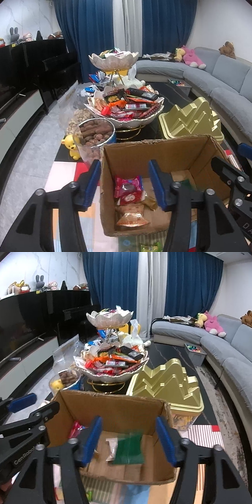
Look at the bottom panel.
Question: From where this photo was taken, how far away is the heaped bowl seen at (112, 366)?
Answer: The camera's distance to the heaped bowl seen at (112, 366) comes out to 39.5 cm.

Question: Judge whether the green packet seen at (130, 448) lies more than 12 cm away from the camera.
Answer: Yes

Question: Find the depth of the point at (46, 375).
Answer: The point at (46, 375) appears at a camera distance of 131.9 cm.

